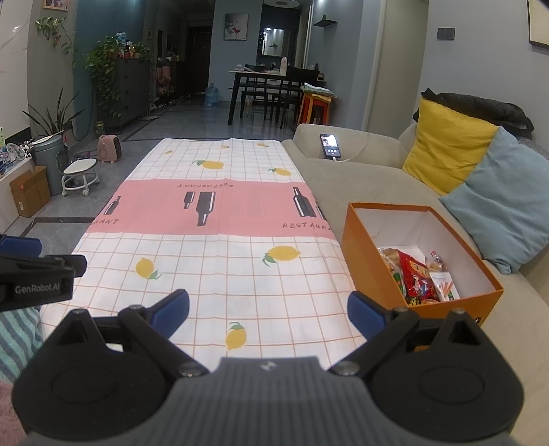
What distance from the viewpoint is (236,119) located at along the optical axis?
141.15 inches

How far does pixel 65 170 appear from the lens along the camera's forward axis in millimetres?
1345

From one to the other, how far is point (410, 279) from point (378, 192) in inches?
18.67

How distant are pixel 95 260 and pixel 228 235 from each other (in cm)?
29.7

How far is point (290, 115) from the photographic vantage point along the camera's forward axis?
372.2cm

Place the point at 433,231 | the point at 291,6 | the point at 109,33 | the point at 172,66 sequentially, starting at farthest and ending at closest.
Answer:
the point at 172,66 → the point at 291,6 → the point at 109,33 → the point at 433,231

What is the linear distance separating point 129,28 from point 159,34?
60.66 inches

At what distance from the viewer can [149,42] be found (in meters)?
3.591

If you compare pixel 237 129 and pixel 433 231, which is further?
pixel 237 129

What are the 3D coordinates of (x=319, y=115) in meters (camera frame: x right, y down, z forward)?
(0.512, -1.232, 2.831)

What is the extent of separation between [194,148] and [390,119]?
2.382 meters

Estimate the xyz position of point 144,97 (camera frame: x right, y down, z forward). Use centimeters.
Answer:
(-194.6, -191.4, 330.4)

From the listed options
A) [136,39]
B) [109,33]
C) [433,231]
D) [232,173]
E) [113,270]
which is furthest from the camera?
[136,39]

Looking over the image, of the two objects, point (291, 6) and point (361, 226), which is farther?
point (291, 6)

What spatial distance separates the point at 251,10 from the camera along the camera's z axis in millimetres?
3832

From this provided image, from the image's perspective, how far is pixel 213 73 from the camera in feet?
14.599

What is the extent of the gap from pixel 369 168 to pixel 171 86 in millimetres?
5186

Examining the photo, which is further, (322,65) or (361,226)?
(322,65)

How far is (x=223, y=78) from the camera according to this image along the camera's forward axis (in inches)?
177.44

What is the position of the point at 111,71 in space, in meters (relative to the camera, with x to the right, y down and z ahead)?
(-1.847, -1.757, 2.213)

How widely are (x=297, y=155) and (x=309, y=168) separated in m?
0.173

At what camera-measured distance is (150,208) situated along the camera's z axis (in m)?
0.628

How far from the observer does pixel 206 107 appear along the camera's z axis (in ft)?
14.025
